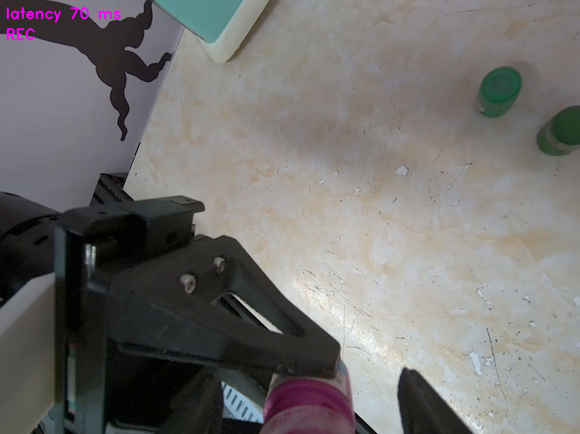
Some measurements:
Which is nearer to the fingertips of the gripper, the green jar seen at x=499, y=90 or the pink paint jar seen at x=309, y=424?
The pink paint jar.
